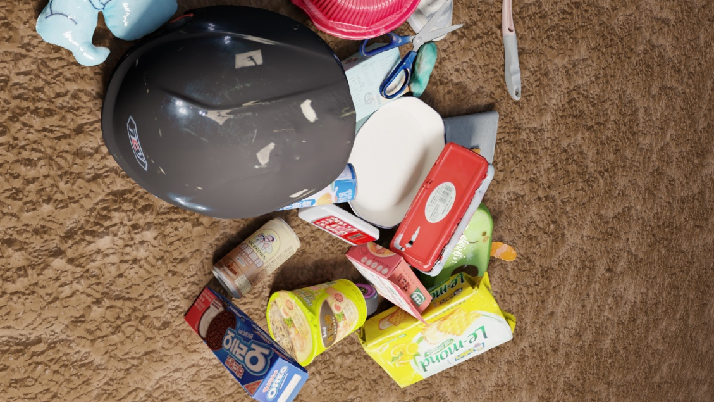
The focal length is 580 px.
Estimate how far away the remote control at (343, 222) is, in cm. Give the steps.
Edge pixels: (309, 207), (374, 240)
Physical size across the line of sight: about 11.0 cm
Apparent size = sqrt((374 - 309)^2 + (240 - 207)^2) = 73 px
Distance = focal length * physical size / apparent size = 580 * 11.0 / 73 = 87.4 cm
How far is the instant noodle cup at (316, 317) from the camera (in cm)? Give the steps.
Edge pixels: (274, 340), (354, 283)
Physical size across the line of sight: about 14.6 cm
Apparent size = sqrt((354 - 274)^2 + (340 - 283)^2) = 98 px
Distance = focal length * physical size / apparent size = 580 * 14.6 / 98 = 86.4 cm
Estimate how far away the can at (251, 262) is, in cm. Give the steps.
Edge pixels: (222, 285), (291, 229)
Physical size across the line of sight: about 12.4 cm
Apparent size = sqrt((291 - 222)^2 + (285 - 229)^2) = 89 px
Distance = focal length * physical size / apparent size = 580 * 12.4 / 89 = 80.8 cm
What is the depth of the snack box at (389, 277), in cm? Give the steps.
Edge pixels: (353, 246), (424, 322)
Physical size across the line of sight: about 16.4 cm
Apparent size = sqrt((424 - 353)^2 + (322 - 246)^2) = 104 px
Distance = focal length * physical size / apparent size = 580 * 16.4 / 104 = 91.5 cm
